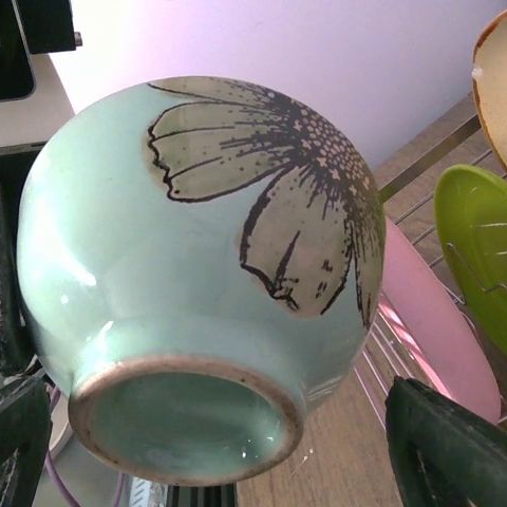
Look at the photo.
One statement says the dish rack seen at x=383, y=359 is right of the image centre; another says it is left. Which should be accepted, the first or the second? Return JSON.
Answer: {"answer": "the first"}
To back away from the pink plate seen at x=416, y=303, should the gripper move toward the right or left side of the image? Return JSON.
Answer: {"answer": "left"}
